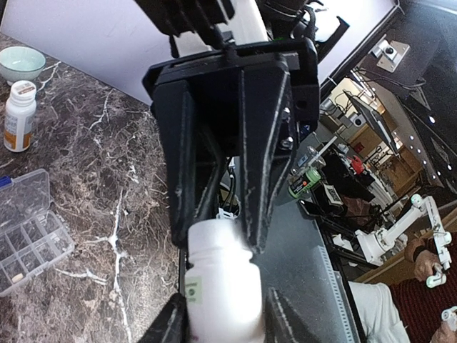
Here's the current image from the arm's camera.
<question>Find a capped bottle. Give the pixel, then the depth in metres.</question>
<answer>(19, 115), 0.26 m</answer>
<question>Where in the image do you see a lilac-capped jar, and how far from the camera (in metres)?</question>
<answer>not in the image</answer>
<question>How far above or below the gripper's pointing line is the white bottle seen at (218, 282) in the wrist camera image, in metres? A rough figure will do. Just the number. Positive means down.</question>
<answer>-0.02</answer>
